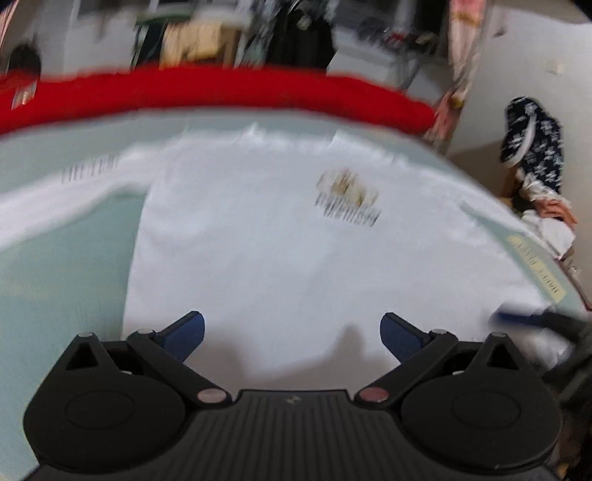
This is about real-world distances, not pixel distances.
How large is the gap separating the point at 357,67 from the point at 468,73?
1167mm

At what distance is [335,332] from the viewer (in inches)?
7.30

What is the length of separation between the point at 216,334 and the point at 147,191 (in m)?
0.212

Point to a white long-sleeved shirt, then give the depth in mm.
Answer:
[281,244], 252 mm

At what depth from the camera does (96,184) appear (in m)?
0.290

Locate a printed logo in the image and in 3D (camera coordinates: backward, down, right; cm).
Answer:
(348,198), at (-34.8, -6.7, 7.0)

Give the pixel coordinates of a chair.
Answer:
[537, 163]

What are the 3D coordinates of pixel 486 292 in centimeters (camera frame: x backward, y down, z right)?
(-25.1, 4.6, 21.4)

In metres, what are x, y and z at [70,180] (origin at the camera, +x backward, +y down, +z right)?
(-0.290, -0.100, -0.318)

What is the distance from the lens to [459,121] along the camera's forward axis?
158.6 centimetres

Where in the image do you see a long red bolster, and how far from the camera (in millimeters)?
(222,93), 619 millimeters

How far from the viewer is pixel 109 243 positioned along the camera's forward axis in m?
0.212

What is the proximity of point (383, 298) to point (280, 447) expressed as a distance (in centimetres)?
19.2

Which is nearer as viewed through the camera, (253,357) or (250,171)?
(253,357)

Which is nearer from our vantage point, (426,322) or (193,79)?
(426,322)

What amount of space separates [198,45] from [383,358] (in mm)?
1861

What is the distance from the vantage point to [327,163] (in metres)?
0.439

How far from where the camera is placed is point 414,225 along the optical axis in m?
0.327

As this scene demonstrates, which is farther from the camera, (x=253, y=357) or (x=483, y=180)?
(x=483, y=180)

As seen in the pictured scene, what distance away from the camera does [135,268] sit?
0.196m

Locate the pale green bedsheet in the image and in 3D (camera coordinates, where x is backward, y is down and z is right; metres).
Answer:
(56,281), at (-0.163, 0.025, -0.194)

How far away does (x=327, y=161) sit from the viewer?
1.483ft
